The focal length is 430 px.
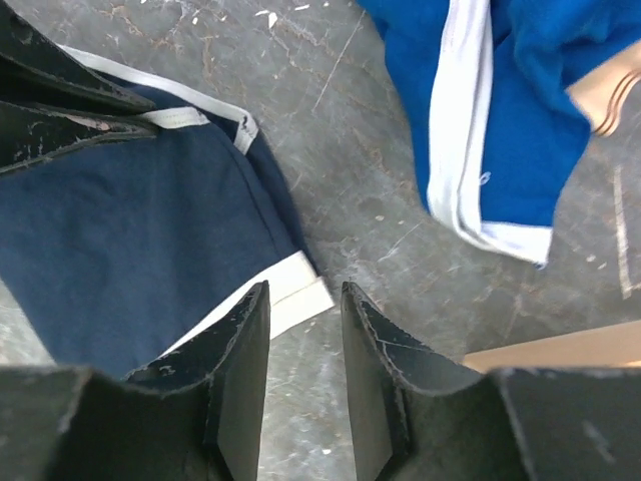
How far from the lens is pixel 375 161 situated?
0.765ft

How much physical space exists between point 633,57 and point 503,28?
2.94 inches

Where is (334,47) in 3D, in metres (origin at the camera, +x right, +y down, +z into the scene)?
(0.007, -0.104, 0.234)

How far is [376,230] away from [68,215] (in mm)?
160

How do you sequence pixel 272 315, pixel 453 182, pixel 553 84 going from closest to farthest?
pixel 553 84 < pixel 453 182 < pixel 272 315

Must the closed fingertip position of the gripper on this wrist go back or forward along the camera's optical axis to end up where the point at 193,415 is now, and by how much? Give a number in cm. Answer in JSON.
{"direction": "back", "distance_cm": 9.4}

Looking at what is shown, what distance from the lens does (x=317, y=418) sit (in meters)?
0.23

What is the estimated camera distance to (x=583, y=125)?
7.85 inches

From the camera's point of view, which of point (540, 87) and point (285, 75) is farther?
point (285, 75)

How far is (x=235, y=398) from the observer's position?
84mm

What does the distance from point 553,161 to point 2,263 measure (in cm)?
28.4

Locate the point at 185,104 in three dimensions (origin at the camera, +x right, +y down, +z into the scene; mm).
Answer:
(-71, -71, 225)

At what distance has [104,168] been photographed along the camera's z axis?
223mm

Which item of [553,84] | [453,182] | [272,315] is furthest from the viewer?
[272,315]

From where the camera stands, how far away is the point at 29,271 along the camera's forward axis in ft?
0.71

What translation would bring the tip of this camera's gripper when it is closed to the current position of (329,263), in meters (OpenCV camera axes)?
(0.010, -0.005, 0.083)

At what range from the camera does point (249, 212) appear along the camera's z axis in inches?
8.76

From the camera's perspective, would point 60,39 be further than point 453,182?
Yes

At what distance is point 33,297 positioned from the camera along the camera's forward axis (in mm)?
219

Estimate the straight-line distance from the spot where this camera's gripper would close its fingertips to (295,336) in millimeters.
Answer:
90

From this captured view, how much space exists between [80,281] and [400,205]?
6.81 inches

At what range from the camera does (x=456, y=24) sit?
184mm

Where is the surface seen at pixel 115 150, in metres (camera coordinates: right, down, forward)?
(-0.106, -0.046, 0.220)

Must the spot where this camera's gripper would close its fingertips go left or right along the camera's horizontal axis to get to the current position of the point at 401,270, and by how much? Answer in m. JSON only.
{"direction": "right", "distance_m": 0.048}

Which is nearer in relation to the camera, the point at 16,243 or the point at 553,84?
the point at 553,84

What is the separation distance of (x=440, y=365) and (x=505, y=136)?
0.16m

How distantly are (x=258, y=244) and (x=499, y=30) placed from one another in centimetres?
14.7
